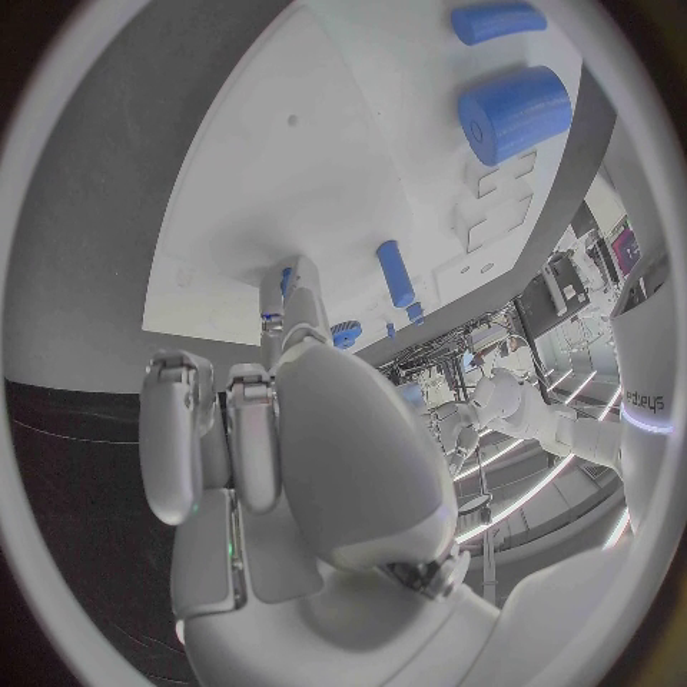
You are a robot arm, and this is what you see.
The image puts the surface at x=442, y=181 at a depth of 103 mm.
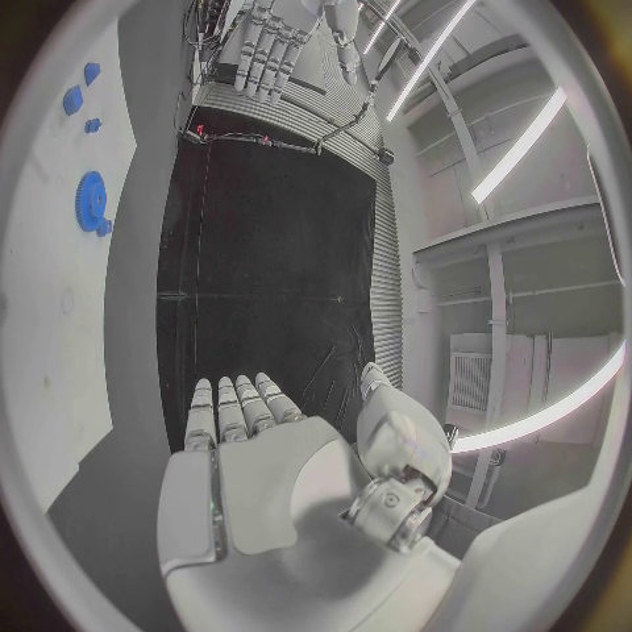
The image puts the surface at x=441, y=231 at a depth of 1846 mm.
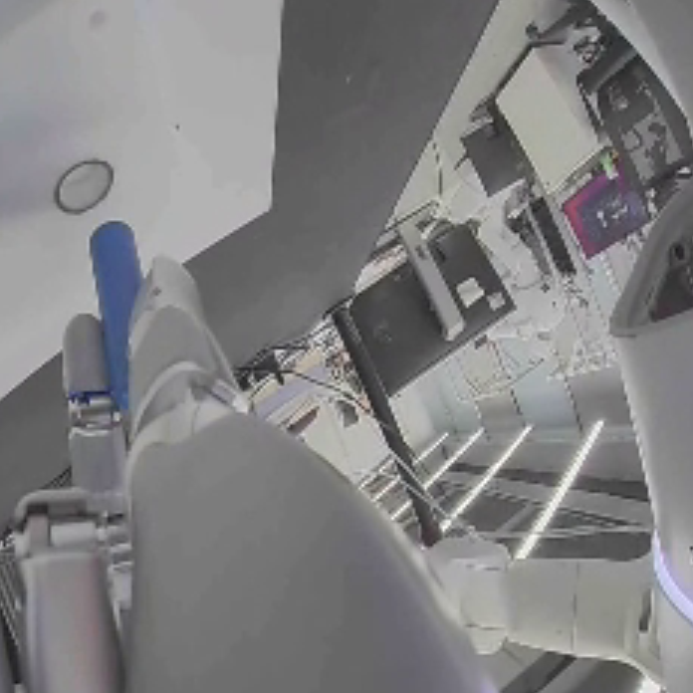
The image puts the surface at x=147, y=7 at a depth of 92 mm.
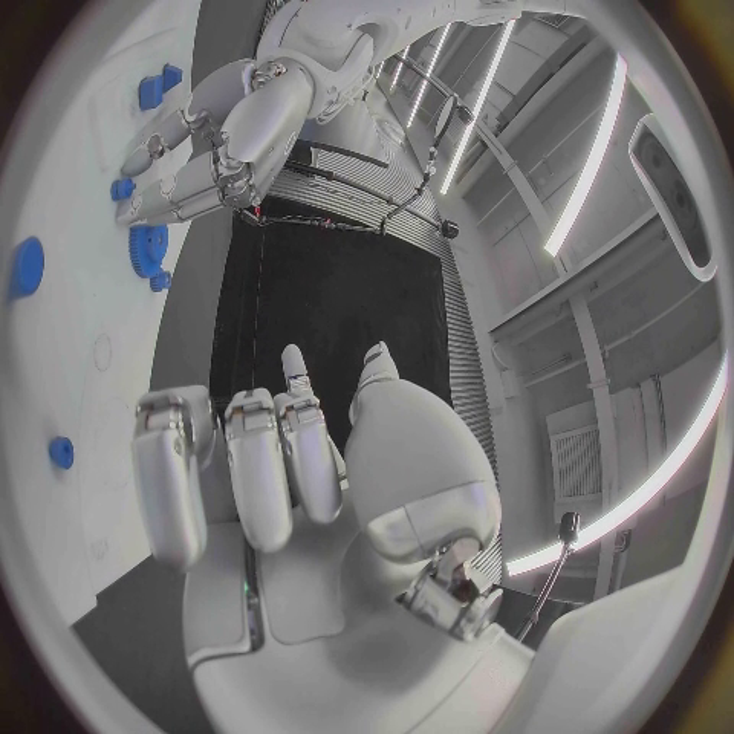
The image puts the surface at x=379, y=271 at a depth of 1162 mm.
